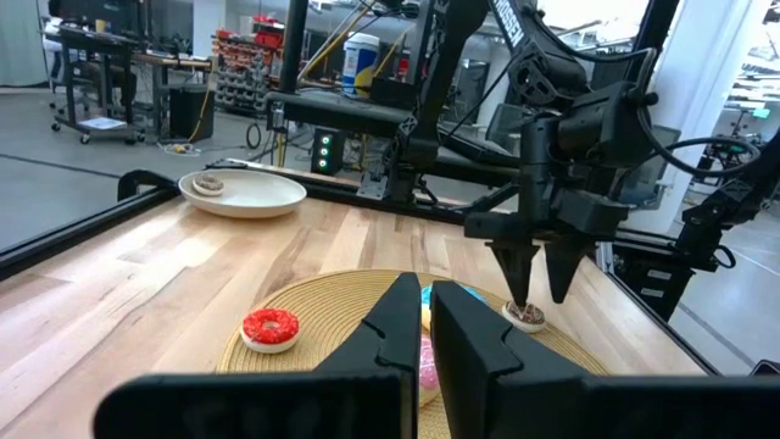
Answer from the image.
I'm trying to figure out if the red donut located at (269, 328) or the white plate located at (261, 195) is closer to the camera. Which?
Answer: the red donut
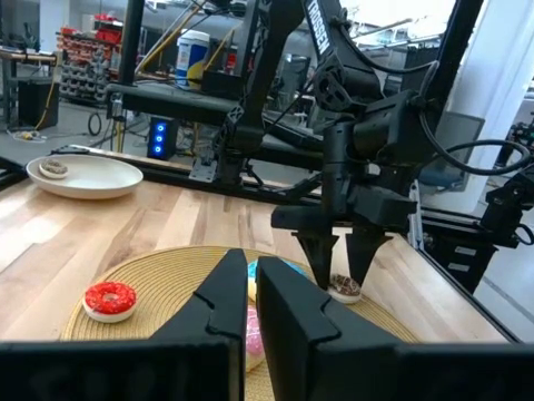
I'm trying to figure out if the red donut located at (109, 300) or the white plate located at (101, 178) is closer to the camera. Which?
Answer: the red donut
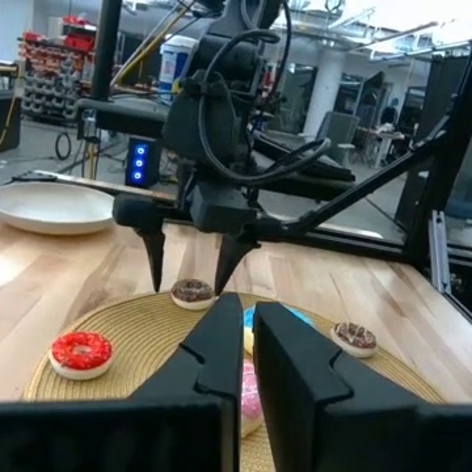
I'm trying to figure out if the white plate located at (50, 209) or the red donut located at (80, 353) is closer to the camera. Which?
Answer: the red donut
